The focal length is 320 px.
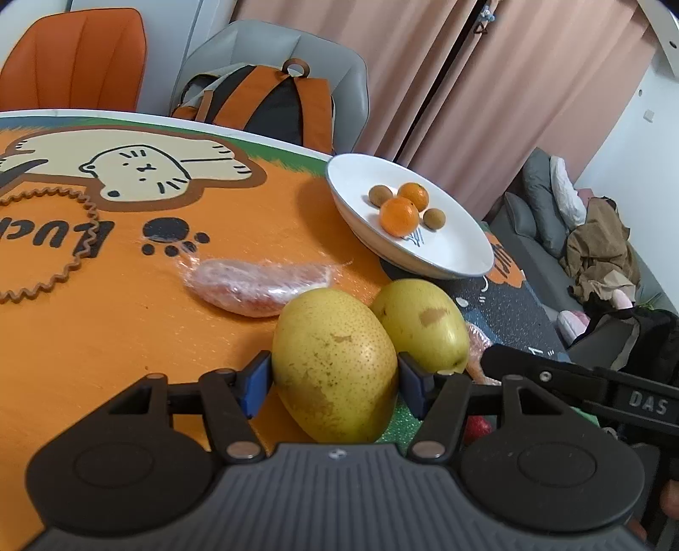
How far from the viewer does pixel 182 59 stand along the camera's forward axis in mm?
681

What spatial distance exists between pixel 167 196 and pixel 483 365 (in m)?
0.267

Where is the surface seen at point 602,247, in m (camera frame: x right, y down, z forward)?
(1.638, -0.217, 1.406)

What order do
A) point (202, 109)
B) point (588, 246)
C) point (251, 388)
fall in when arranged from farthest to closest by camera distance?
point (588, 246)
point (202, 109)
point (251, 388)

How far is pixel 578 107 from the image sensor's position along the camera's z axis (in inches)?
52.76

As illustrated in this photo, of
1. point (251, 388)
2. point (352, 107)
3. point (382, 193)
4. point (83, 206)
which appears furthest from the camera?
point (352, 107)

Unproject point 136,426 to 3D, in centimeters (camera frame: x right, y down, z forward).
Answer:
(-4.8, 3.5, 5.9)

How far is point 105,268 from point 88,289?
0.069 feet

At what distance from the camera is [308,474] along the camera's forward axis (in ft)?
0.172

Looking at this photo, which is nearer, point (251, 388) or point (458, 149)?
point (251, 388)

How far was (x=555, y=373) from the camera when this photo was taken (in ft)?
0.369

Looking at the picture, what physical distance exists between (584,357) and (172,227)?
105.9 cm

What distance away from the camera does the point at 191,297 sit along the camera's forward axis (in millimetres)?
183

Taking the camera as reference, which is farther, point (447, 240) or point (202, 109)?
point (202, 109)

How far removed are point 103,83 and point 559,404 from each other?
1037 millimetres

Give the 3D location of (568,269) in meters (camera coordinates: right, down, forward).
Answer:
(1.428, -0.081, 1.544)

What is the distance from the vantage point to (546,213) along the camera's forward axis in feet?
5.313

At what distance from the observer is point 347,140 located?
672 millimetres

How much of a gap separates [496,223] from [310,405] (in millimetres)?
2064

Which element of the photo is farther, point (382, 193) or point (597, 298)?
point (597, 298)

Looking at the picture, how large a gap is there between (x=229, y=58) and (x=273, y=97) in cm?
18.9

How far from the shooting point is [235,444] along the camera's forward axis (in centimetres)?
6.1

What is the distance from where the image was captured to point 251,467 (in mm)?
53
